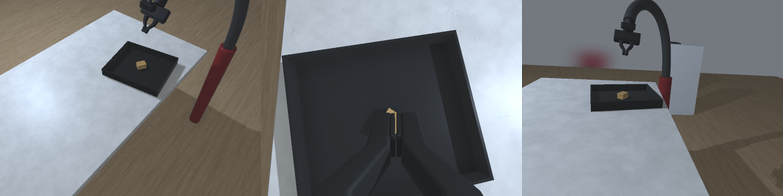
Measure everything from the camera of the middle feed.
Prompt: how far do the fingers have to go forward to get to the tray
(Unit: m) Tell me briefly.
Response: 0.200 meters ahead.

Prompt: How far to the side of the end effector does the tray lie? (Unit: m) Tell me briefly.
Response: My estimate is 0.034 meters to the left.

